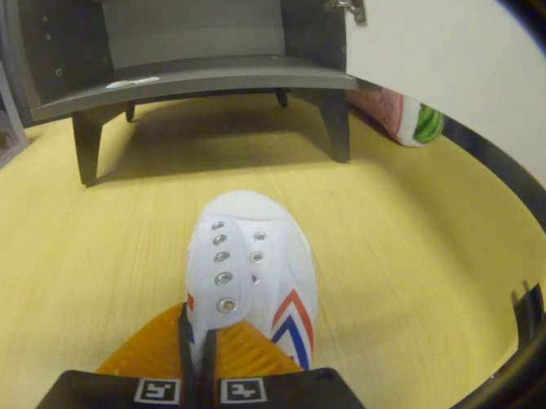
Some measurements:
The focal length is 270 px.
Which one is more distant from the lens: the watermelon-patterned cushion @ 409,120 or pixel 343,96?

The watermelon-patterned cushion @ 409,120, by depth.

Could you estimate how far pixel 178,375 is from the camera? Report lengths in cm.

7 centimeters from the camera.

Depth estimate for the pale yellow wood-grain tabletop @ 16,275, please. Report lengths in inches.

Close to 5 inches.

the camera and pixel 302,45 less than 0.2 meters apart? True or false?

false

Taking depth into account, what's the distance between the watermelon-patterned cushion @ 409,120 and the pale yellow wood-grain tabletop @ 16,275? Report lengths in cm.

My estimate is 47 centimeters.

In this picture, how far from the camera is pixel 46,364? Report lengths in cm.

The depth is 9 centimeters.

